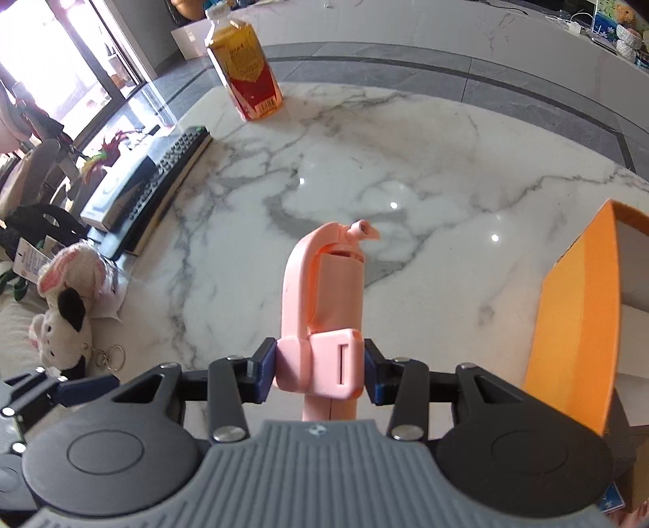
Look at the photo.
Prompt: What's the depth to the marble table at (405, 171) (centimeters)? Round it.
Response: about 29 centimeters

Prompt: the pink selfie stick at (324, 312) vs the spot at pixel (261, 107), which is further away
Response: the spot at pixel (261, 107)

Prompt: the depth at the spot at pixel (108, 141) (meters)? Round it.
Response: about 0.49 meters

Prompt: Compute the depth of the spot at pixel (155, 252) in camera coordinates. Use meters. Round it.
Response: about 0.32 meters

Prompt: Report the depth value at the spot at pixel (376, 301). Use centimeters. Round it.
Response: about 24 centimeters

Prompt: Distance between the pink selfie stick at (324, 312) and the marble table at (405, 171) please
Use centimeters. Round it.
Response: about 22 centimeters

